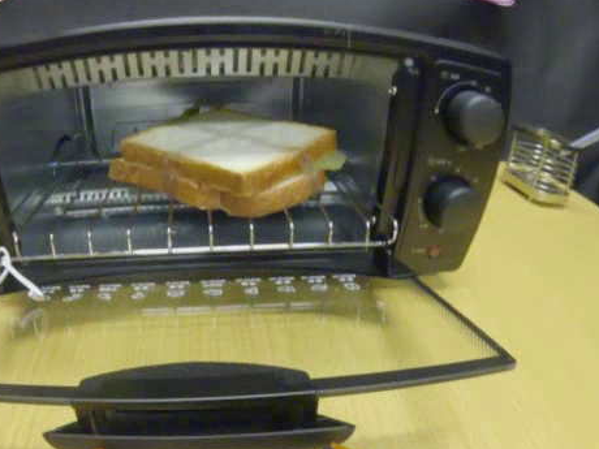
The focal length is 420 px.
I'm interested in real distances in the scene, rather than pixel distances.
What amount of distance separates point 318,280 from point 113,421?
0.195 meters

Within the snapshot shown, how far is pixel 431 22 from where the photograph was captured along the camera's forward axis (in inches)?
27.56

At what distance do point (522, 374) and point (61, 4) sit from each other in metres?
0.815

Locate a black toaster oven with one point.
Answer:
(223, 156)

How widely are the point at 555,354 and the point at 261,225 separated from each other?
23.2 centimetres

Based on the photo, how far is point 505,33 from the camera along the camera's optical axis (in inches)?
28.62

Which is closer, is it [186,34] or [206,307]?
[186,34]

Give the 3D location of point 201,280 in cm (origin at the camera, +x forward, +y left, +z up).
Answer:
(27.4, 6.6, -4.3)

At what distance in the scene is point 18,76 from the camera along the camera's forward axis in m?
0.215

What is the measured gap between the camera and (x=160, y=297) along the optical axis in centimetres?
26.0

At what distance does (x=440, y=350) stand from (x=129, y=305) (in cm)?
19.8

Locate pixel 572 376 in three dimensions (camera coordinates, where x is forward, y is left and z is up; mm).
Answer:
(220, -192, -102)

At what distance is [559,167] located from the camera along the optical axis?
0.490 metres

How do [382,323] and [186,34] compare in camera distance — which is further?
[382,323]

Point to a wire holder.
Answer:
(539,163)

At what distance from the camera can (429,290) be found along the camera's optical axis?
0.919 feet

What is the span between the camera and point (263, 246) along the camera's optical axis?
0.270 meters

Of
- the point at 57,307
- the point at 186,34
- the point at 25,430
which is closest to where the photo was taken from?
the point at 25,430

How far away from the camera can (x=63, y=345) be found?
20.5 centimetres
